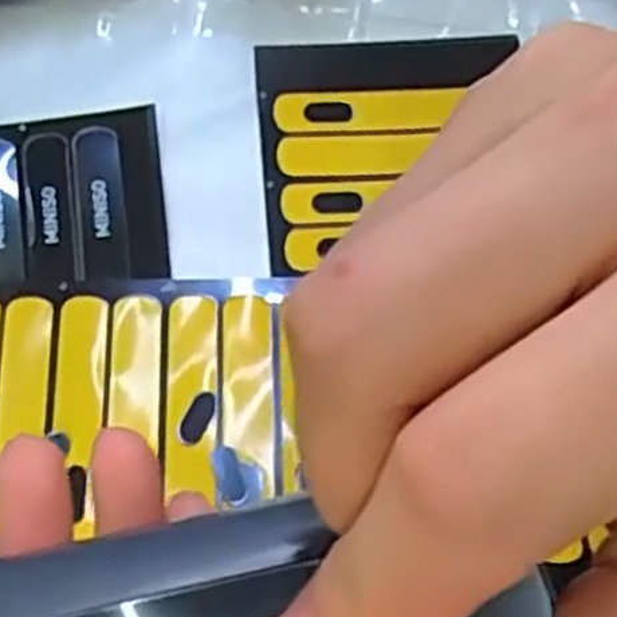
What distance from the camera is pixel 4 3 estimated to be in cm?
36.9

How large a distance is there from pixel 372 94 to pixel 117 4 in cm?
11.3

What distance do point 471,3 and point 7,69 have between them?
0.637ft

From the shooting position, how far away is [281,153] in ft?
1.206

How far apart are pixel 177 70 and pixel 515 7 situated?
0.463ft

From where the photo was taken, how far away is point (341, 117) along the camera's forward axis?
375mm

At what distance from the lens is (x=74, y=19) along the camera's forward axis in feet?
1.245

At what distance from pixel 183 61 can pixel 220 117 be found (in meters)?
0.034

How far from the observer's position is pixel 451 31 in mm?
390

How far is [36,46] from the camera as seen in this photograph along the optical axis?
1.248 feet

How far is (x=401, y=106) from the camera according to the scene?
37.0 cm

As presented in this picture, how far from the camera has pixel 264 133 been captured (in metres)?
0.366

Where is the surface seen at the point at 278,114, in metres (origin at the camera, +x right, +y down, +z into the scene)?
(-0.012, -0.076, 0.371)

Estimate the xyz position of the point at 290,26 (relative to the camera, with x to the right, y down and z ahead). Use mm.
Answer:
(-8, -115, 386)

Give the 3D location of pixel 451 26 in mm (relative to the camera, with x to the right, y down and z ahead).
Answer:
(58, -115, 391)

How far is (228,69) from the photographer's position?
1.229 ft
